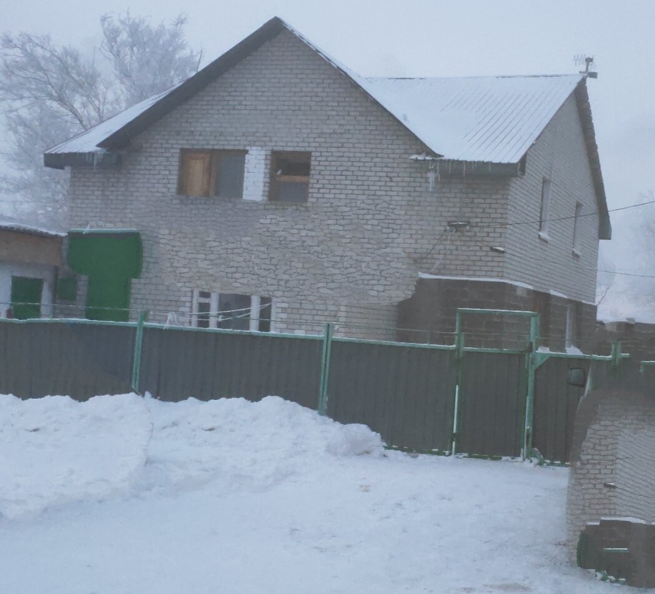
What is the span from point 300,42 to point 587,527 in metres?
12.0

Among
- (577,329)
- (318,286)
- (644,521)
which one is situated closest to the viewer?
(644,521)

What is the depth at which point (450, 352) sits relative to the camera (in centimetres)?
1070

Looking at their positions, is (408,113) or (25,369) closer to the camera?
(25,369)

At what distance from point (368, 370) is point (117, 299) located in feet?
23.5

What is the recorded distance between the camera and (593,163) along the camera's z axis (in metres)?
20.4

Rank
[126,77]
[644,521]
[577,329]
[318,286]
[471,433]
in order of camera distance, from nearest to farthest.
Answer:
[644,521]
[471,433]
[318,286]
[577,329]
[126,77]

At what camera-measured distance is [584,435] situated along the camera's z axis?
579 cm

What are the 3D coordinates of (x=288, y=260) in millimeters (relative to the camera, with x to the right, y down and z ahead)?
(-740, -687, 15328)

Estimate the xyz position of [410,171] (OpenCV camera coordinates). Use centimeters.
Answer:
(152, -230, 1489)

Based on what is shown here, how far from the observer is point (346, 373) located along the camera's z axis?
11.0 metres

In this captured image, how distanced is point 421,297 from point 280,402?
4.72 m

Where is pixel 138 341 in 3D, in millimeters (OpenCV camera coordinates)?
(-2750, 651, 11891)

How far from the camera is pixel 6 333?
12.4 metres

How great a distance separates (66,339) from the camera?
1221 cm

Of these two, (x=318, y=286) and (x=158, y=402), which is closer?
(x=158, y=402)

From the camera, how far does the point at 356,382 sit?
10953mm

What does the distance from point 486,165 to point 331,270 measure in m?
3.36

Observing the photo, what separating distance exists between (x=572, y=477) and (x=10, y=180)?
29.3 metres

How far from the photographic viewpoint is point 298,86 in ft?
51.1

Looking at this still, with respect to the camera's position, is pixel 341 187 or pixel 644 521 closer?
pixel 644 521

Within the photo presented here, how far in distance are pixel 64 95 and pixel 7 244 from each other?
16565mm

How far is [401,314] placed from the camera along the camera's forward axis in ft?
48.4
